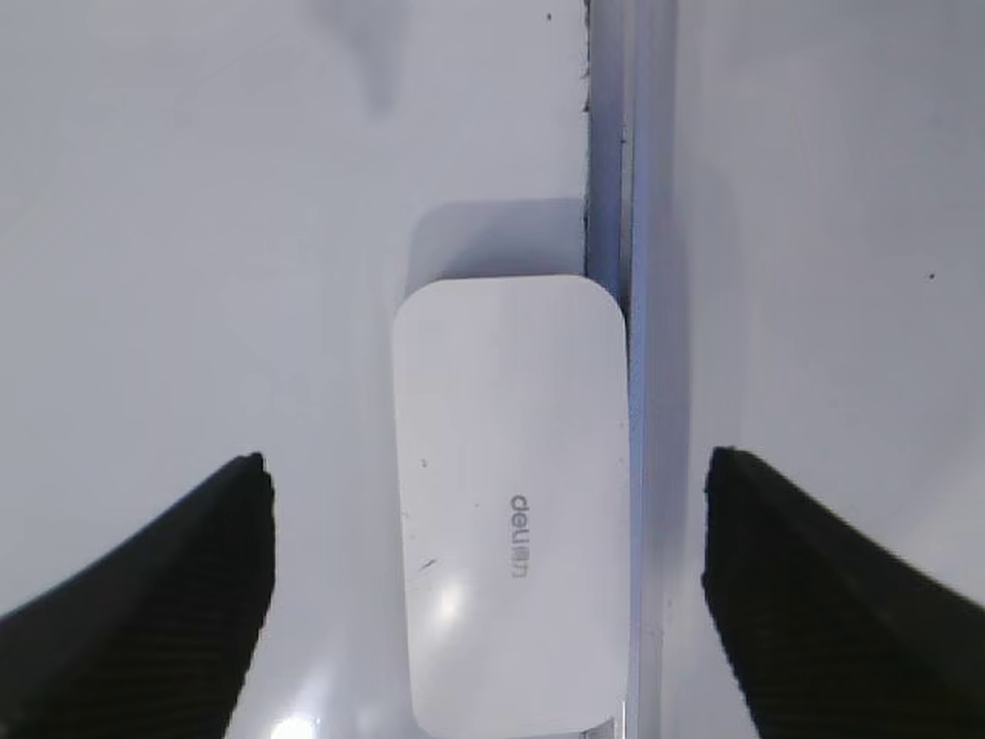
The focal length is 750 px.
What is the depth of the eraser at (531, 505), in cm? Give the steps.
Actual size ≈ 5.9 cm
Edge pixels: (400, 510), (625, 503)
Size in pixels = √((625 − 400)² + (510 − 503)²) = 225 px
Distance from the camera = focal length × actual size ÷ size in pixels = 750 × 5.9 ÷ 225 = 19.7 cm
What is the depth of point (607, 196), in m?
0.214
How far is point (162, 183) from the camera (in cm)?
20.1
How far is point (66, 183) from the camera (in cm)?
19.9
